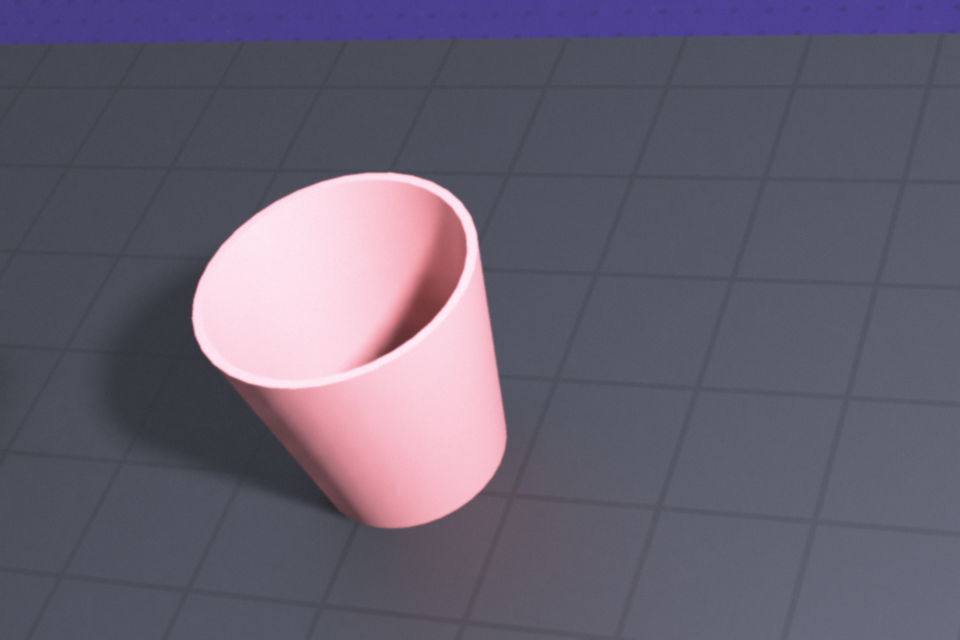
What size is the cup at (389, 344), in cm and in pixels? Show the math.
Real size ≈ 10.9 cm
Opposite edges: (271, 206), (495, 468)
Size in the image = √((495 − 271)² + (468 − 206)²) = 345 px
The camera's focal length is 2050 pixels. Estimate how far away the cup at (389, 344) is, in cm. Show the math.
Distance from the camera = focal length × real size / size in the image = 2050 × 10.9 / 345 = 64.8 cm
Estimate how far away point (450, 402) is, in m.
0.615
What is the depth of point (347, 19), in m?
2.066
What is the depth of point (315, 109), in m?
0.818
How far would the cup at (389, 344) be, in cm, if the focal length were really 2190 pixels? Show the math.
Distance from the camera = focal length × real size / size in the image = 2190 × 10.9 / 345 = 69.2 cm
